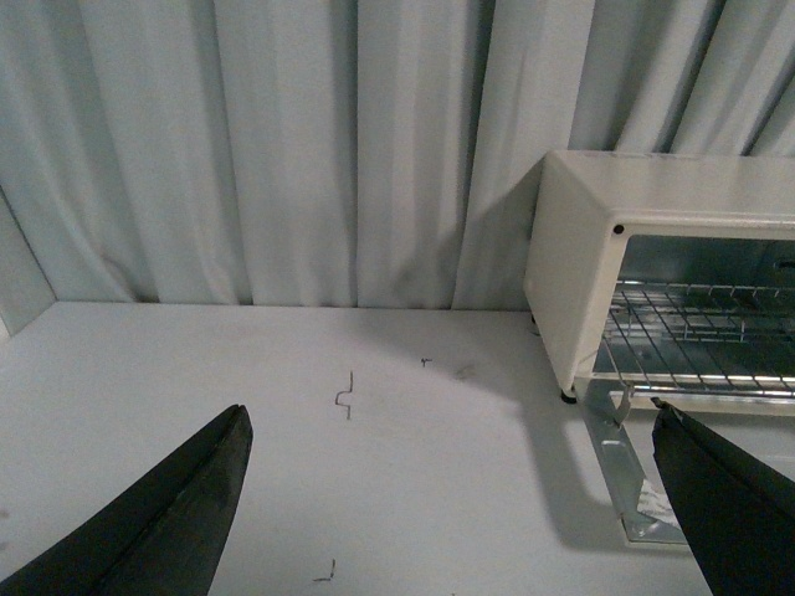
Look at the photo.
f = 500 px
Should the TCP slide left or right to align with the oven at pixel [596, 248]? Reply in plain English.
Horizontally, the oven at pixel [596, 248] is offset from the gripper to the right.
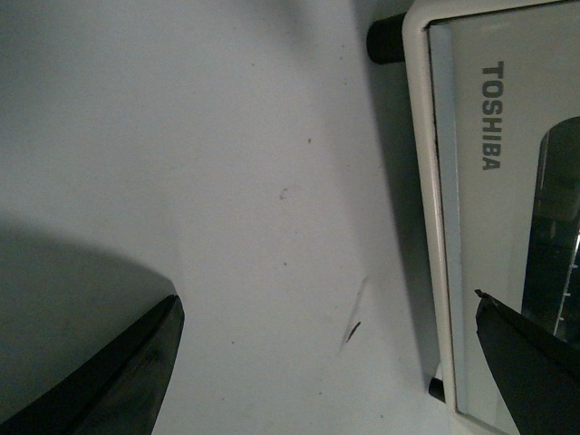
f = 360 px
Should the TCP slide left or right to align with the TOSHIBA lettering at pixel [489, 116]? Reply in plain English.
Horizontally, the TOSHIBA lettering at pixel [489, 116] is offset from the gripper to the right.
